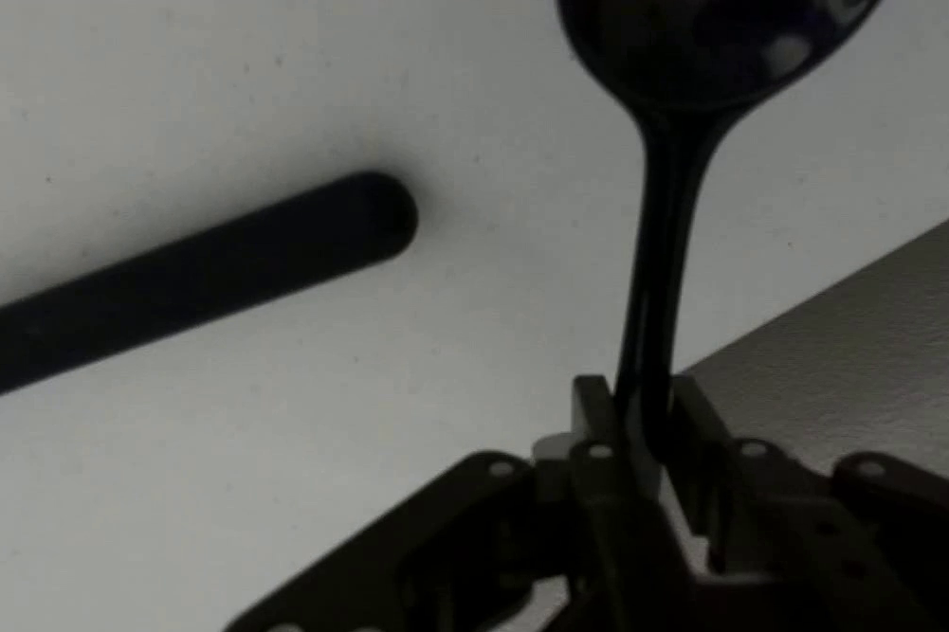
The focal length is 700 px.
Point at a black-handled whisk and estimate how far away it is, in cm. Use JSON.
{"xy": [191, 274], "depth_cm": 17.1}
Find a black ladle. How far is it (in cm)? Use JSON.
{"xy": [666, 161], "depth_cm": 12.9}
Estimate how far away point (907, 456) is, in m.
0.400
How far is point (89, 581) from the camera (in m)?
0.282
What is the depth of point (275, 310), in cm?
20.8
